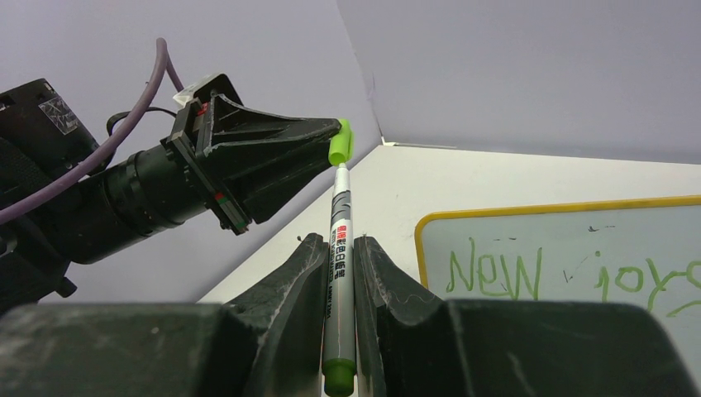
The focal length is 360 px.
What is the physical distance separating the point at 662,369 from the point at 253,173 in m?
0.219

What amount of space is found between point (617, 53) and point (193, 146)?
62.0 centimetres

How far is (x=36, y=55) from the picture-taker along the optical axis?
47.4cm

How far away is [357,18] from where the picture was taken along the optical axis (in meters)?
0.801

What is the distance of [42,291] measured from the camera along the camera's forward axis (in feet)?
0.754

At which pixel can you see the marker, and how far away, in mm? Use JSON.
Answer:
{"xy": [339, 277], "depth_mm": 118}

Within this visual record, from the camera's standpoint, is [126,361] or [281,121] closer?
[126,361]

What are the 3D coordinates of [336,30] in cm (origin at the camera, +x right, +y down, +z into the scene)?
(-2.6, -38.5, 82.0)

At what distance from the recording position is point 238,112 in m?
0.257

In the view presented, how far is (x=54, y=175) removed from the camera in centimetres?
22.1

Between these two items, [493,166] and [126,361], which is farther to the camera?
[493,166]

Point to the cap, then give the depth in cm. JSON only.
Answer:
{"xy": [340, 142], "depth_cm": 21.5}

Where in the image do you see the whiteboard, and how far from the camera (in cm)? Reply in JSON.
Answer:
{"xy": [570, 240], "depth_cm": 25.7}

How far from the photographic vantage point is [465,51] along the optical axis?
68.7cm

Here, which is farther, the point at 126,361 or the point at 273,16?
the point at 273,16

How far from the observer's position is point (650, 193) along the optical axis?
1.677ft

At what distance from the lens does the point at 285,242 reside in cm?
73.1

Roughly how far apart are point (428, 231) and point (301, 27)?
0.617 metres

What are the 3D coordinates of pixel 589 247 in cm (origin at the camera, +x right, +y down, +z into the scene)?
(17.2, 3.5, 25.2)

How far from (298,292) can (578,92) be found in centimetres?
68.6
